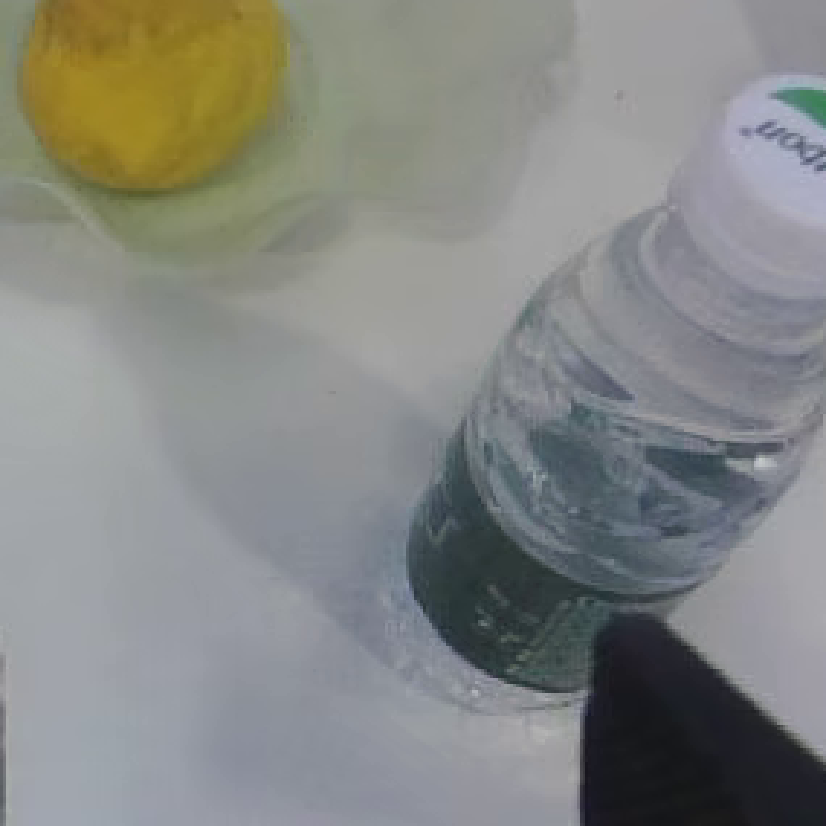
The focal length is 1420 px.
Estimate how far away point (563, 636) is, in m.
0.29
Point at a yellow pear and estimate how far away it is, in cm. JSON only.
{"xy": [155, 56], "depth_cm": 36.0}
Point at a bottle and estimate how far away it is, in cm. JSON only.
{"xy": [650, 404], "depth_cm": 24.0}
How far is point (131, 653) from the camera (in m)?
0.34
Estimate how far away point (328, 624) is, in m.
0.35
